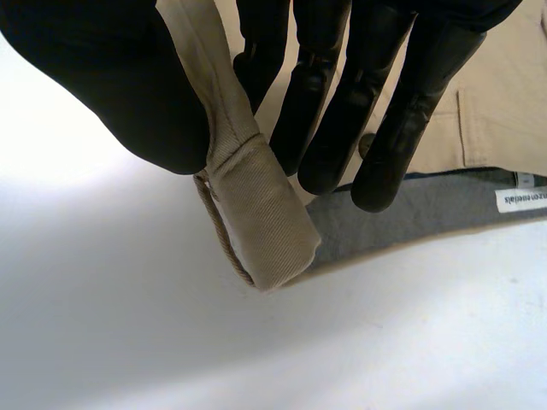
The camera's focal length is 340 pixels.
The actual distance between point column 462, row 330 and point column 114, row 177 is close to 25.9 cm.
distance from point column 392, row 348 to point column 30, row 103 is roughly 29.3 cm
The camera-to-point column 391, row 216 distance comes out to 23.4 cm.
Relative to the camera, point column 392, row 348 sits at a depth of 22.5 cm.
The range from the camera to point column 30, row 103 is 22.3 cm.
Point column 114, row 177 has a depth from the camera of 22.2 cm.
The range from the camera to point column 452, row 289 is 23.3 cm.
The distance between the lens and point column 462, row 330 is 23.0 cm.
